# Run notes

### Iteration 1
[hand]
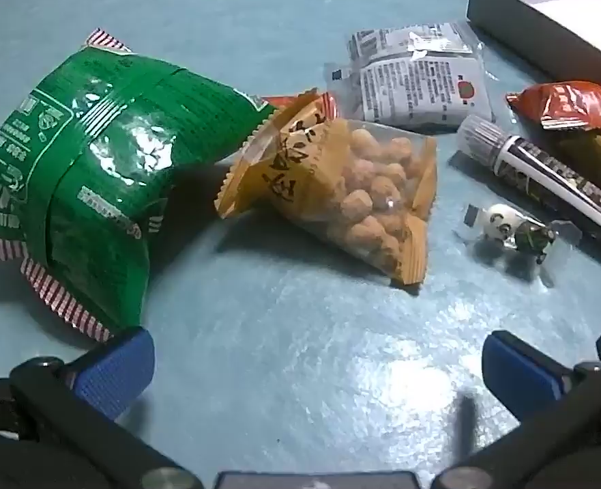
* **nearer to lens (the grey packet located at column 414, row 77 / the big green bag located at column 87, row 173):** The big green bag
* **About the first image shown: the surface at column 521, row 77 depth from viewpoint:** 28.8 centimeters
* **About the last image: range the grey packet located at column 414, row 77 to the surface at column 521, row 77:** 9.5 centimeters

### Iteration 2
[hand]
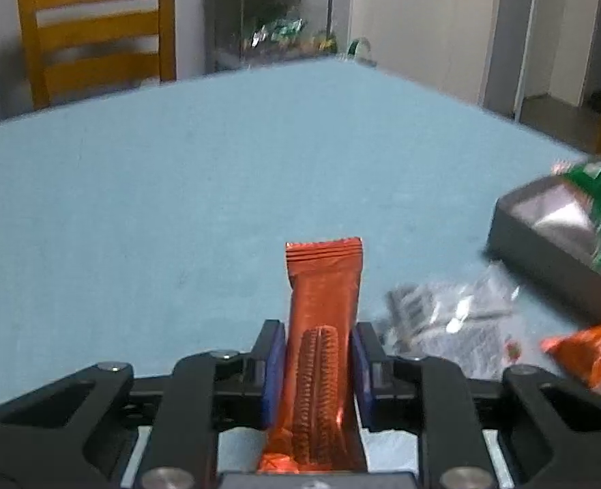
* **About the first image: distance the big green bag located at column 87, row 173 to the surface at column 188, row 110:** 4.6 centimeters
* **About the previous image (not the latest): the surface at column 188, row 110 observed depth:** 18.0 centimeters

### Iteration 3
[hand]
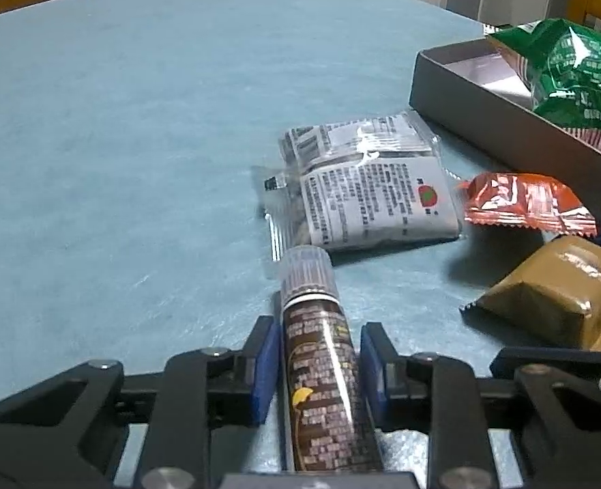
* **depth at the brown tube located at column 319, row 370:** 14.9 centimeters
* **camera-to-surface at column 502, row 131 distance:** 26.6 centimeters
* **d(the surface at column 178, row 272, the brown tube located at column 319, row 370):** 8.1 centimeters
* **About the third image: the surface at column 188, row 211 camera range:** 23.2 centimeters

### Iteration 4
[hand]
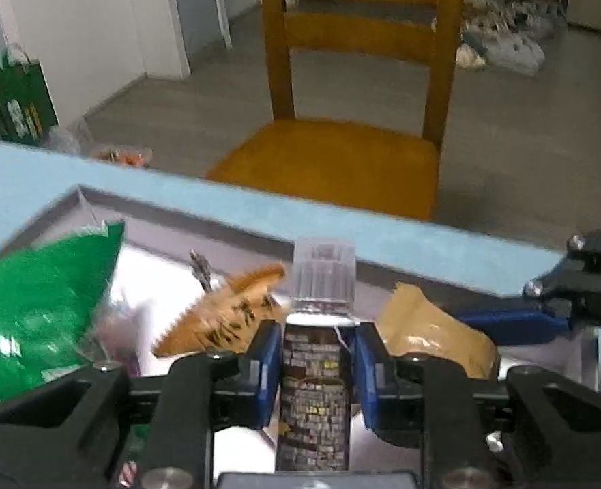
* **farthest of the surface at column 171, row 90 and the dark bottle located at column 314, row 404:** The surface at column 171, row 90
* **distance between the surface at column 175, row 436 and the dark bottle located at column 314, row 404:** 5.8 centimeters
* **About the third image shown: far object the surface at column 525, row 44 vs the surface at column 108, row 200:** The surface at column 525, row 44
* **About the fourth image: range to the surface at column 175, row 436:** 7.4 centimeters
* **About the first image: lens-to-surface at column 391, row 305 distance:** 19.2 centimeters
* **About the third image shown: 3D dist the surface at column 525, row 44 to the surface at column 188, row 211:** 23.6 centimeters
